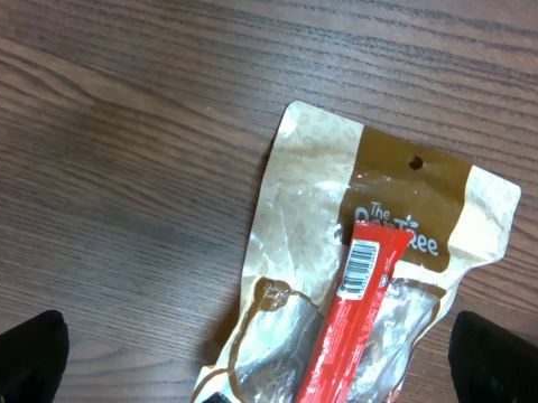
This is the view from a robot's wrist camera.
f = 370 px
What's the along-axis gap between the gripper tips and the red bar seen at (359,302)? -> 8.3 cm
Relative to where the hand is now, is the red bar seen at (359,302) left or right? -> right
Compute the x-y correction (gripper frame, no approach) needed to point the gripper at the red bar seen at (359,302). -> 5.8 cm right and 6.3 cm down
